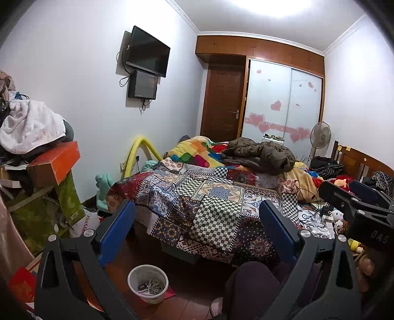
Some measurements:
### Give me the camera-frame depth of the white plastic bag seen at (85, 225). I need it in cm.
about 72.9 centimetres

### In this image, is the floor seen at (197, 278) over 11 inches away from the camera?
yes

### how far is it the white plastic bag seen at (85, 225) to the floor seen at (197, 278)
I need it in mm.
about 792 millimetres

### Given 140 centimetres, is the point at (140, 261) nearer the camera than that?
yes

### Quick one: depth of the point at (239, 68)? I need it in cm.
about 277.7 centimetres

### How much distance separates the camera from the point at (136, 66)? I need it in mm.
about 1171 millimetres

